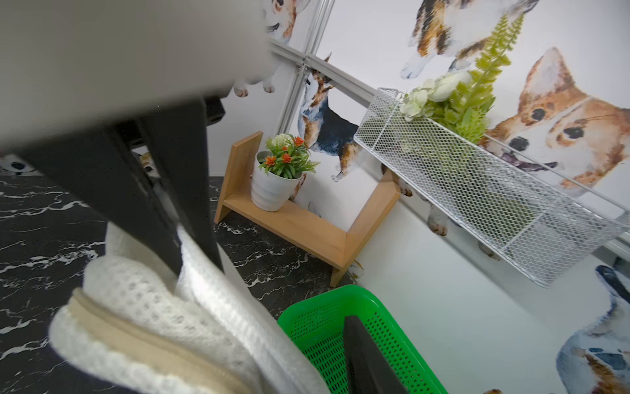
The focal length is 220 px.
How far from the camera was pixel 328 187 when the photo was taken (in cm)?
74.4

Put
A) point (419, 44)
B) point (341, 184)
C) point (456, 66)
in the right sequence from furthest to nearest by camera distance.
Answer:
point (341, 184), point (419, 44), point (456, 66)

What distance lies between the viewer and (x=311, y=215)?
671 millimetres

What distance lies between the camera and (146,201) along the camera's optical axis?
91 mm

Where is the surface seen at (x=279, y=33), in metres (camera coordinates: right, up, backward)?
(-0.081, 0.467, -0.665)

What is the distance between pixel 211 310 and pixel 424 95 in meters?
0.397

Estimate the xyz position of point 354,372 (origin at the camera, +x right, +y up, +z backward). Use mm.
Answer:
(14, -48, -65)

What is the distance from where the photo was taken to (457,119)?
342 mm

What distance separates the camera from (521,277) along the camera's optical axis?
1.346 ft

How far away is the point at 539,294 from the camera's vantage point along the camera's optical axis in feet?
1.294

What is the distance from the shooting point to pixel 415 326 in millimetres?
558

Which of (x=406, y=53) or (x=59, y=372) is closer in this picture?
(x=59, y=372)

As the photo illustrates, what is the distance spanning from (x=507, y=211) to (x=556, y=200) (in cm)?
5.0

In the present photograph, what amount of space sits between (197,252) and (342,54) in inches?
28.58

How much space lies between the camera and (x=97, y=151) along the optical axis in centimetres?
7.7

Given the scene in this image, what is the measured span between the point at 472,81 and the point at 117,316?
447mm
